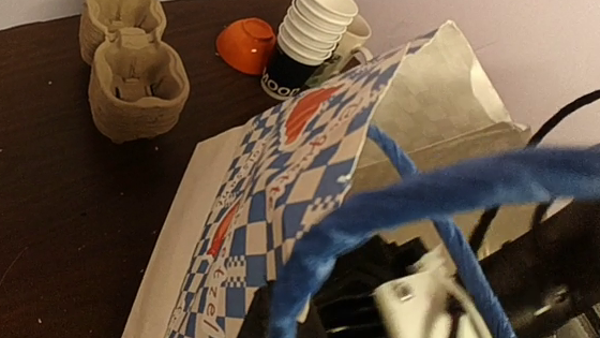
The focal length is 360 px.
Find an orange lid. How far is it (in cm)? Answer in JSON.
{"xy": [249, 44], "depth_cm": 58.6}
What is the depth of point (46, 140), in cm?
37.4
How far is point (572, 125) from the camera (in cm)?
54.7
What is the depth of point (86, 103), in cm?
43.0
